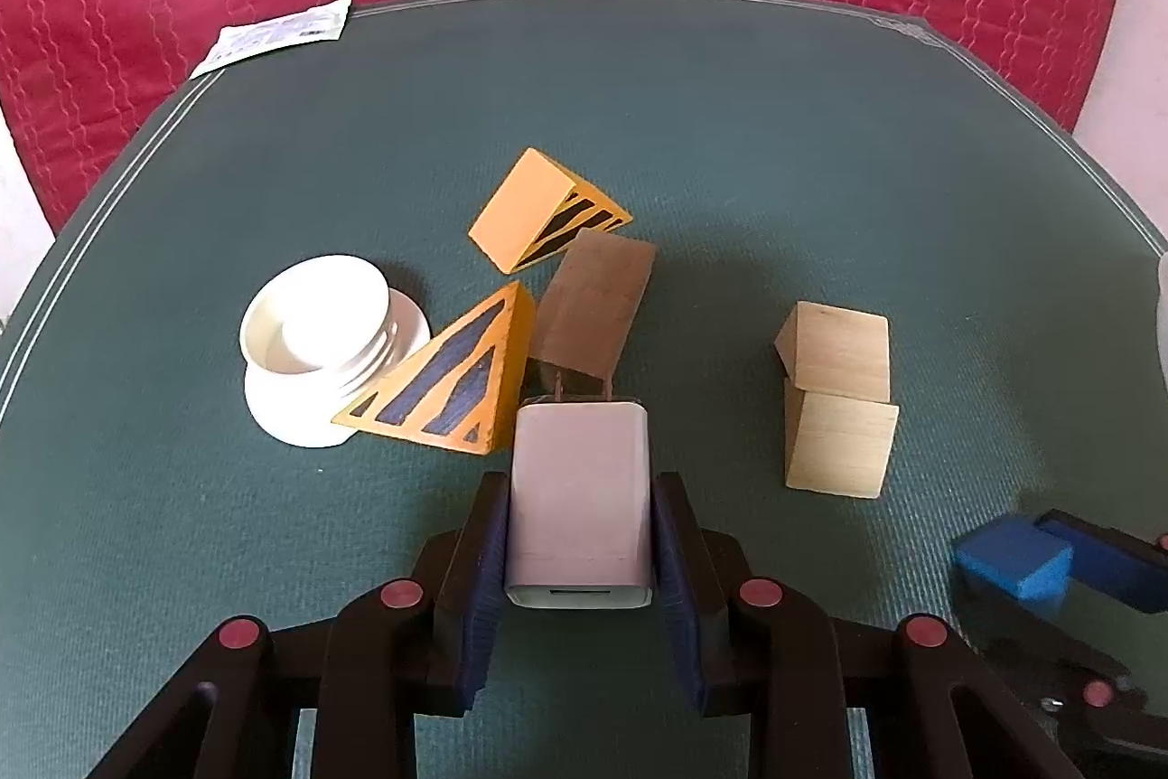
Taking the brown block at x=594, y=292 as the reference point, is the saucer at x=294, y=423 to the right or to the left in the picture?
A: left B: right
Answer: A
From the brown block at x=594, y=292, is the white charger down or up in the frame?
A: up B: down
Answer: B
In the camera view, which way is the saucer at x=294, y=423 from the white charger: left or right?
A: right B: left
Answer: B
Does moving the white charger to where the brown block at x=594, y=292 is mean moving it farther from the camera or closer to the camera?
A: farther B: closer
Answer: A
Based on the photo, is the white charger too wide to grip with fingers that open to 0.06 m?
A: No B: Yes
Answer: A
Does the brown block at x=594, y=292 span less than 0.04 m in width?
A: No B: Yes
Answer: B
